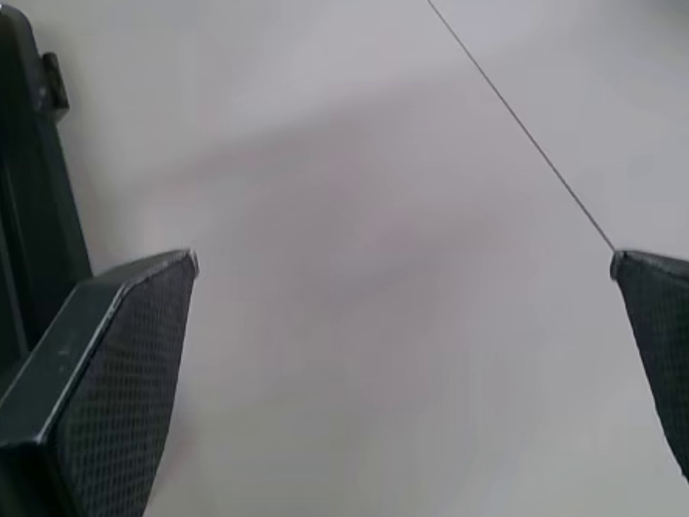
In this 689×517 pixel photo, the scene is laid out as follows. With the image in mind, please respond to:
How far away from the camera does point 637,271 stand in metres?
0.096

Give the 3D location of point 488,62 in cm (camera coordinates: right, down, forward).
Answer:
(8.0, -10.9, 33.7)

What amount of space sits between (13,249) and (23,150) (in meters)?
0.040

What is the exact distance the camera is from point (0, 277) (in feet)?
0.665

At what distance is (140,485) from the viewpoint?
0.076m

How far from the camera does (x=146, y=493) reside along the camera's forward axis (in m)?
0.078

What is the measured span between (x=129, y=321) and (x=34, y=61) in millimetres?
212

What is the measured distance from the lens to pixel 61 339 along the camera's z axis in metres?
0.066

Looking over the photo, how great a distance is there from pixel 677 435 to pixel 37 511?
8.0 centimetres

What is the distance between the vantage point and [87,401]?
62mm

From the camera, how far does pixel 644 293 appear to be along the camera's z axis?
0.094 m

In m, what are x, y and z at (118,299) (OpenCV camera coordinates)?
(-0.027, 0.005, 0.072)

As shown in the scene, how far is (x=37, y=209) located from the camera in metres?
0.216

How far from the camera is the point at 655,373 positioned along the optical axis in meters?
0.092

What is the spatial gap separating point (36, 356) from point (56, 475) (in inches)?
0.52

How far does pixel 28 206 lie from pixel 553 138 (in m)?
0.256

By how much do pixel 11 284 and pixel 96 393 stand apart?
6.43 inches

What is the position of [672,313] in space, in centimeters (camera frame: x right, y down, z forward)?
(4.5, 0.7, 8.6)
